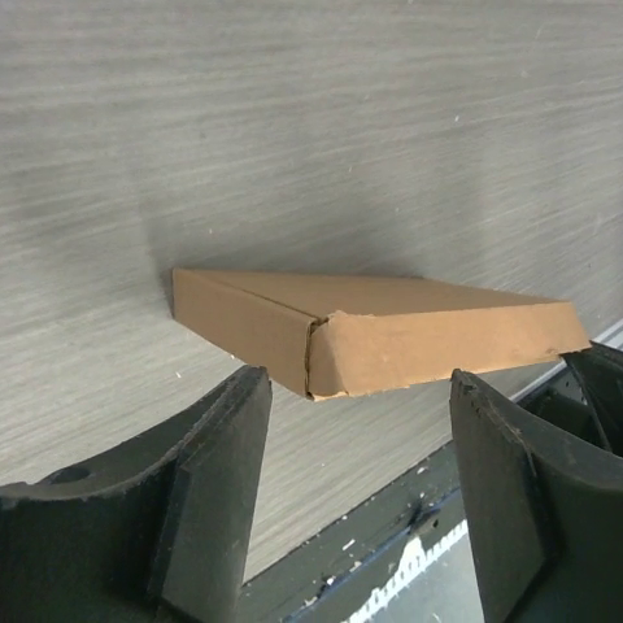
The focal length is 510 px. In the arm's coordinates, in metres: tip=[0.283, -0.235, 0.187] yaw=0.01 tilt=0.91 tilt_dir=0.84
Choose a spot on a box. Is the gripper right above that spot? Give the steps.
Box: at (330, 336)
Where the gripper would land: (151, 286)
Gap right in the picture ≈ 0.017 m
Gap up in the picture ≈ 0.000 m
Picture right, in the arm's axes = (cos(yaw), sin(yaw)) = (cos(0.01), sin(0.01)) = (1.000, 0.010)
Picture up, in the arm's axes = (-sin(yaw), cos(yaw)) = (-0.010, 1.000)
Move = gap right × picture right + gap up × picture up = 0.017 × (1.000, 0.010) + 0.000 × (-0.010, 1.000) = (0.017, 0.000) m
Goal = tip + move = (0.283, -0.235) + (0.017, 0.000) = (0.300, -0.235) m
Length of the move = √(0.017² + 0.000²) = 0.017 m
Lined up (within 0.02 m)? 0.017 < 0.02, so yes
